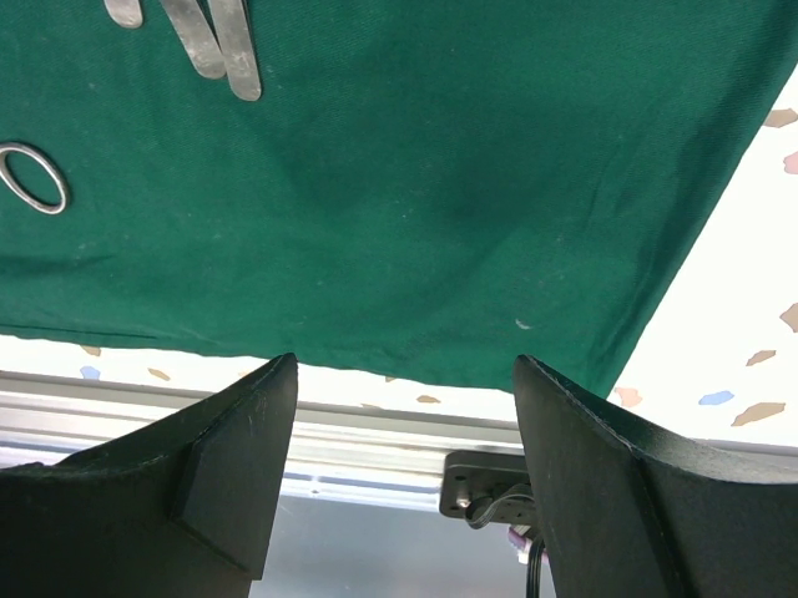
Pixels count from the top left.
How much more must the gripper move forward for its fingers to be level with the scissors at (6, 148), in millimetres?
73 millimetres.
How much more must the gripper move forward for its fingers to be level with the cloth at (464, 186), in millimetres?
58 millimetres.
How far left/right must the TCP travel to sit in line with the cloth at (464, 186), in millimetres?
Right: 20 millimetres.
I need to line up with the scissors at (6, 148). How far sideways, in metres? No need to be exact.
Left: 0.14 metres.
